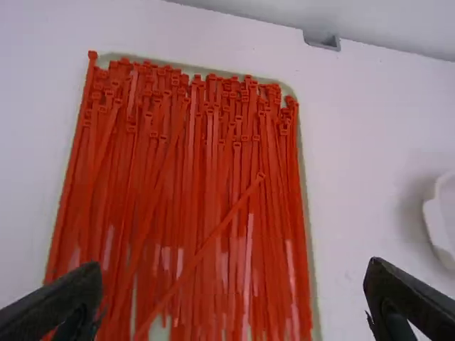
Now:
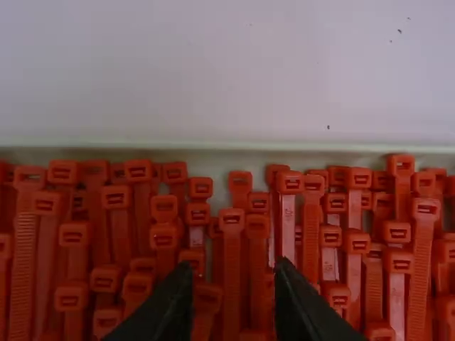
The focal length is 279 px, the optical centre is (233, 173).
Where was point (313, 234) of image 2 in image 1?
[219, 92]
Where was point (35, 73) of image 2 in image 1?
[135, 43]
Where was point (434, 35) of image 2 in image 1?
[266, 51]
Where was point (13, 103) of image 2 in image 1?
[127, 50]
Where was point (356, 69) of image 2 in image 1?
[238, 56]
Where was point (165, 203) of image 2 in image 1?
[175, 77]
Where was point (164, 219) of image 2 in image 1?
[174, 81]
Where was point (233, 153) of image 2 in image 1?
[196, 70]
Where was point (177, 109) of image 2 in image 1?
[178, 59]
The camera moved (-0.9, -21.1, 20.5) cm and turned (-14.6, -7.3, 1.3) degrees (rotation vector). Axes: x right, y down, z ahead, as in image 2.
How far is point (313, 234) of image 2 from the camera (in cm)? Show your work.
Same point in image 1: (219, 92)
Lens distortion: small
Without the rotation = (219, 92) rotated by (14.6, 7.3, -1.3) degrees = (252, 6)
Parallax in y = 6 - 234 = -228 px
Pixels from centre = 6 - 173 = -167 px
Depth = (focal length * move down - pixels from centre * move ahead) / parallax = (279 * (-21.1) - (-167) * 20.5) / (-228) = (-5886.9 - (-3423.5)) / (-228) = -2463.4 / (-228) = 10.8 cm
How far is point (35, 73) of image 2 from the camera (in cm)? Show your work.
Same point in image 1: (135, 43)
Lens distortion: small
Without the rotation = (135, 43) rotated by (14.6, 7.3, -1.3) degrees = (157, -47)
Parallax in x = 157 - 35 = 122 px
Pixels from centre = 157 - 233 = -76 px
Depth = (focal length * move right - pixels from centre * move ahead) / parallax = (279 * (-0.9) - (-76) * 20.5) / 122 = (-251.1 - (-1558)) / 122 = 1306.9 / 122 = 10.7 cm
